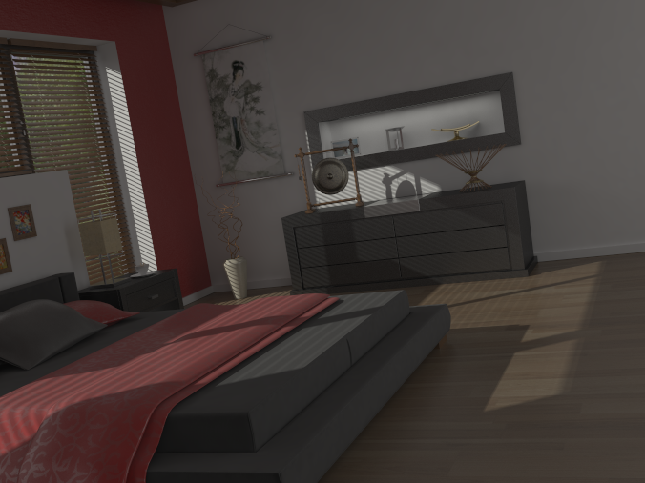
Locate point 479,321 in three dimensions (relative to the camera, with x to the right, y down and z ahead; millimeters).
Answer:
(851, 438, 4661)

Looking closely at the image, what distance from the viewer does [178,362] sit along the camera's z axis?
312 centimetres

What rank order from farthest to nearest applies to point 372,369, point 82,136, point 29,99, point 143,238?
point 143,238, point 82,136, point 29,99, point 372,369

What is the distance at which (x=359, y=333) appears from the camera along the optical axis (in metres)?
3.52

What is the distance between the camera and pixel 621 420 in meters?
2.89

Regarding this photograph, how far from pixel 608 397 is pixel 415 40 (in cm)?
383

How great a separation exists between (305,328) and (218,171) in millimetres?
3652

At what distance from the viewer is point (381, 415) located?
10.8 ft

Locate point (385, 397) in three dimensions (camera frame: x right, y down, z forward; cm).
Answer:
(24, 60, 327)

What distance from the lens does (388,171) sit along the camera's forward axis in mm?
6580

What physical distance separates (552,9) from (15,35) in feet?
11.8

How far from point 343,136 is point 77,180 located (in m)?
2.17

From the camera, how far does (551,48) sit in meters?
6.05

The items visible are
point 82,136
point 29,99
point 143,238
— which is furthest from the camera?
point 143,238

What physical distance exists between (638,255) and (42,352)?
4.05 meters

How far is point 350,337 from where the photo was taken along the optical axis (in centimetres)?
342

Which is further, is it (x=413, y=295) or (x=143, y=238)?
(x=143, y=238)

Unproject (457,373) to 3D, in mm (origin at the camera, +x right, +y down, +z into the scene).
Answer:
(587, 580, 3719)

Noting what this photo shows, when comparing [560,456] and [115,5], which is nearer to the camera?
[560,456]

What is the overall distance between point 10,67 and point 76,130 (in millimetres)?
748

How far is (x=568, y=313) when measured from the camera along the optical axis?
4533 millimetres

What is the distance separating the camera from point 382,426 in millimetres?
3171
